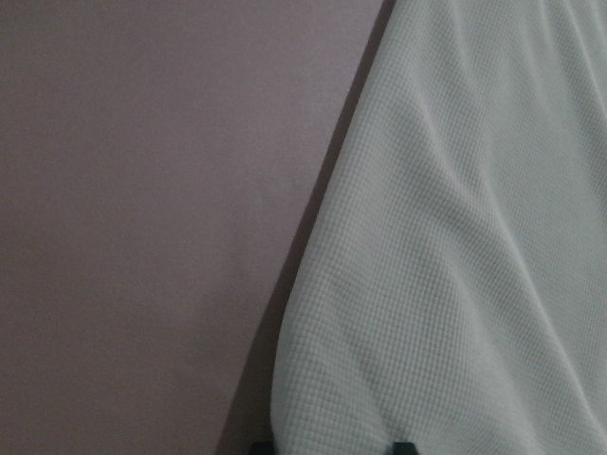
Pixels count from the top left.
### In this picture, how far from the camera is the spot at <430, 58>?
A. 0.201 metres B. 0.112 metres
A

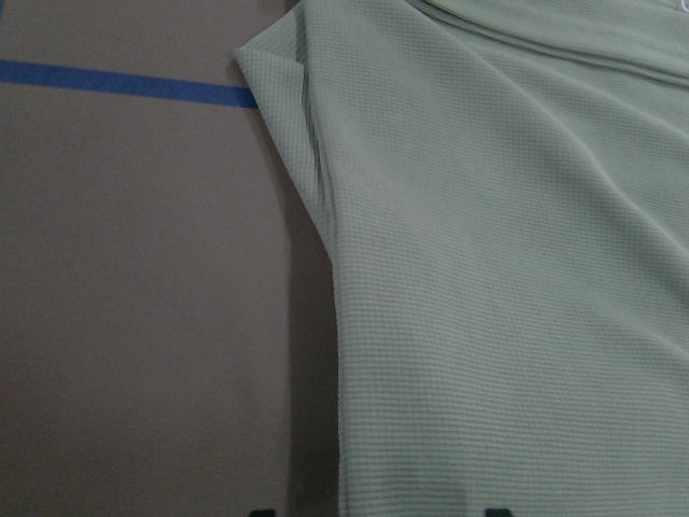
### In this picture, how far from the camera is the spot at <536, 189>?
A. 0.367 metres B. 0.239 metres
B

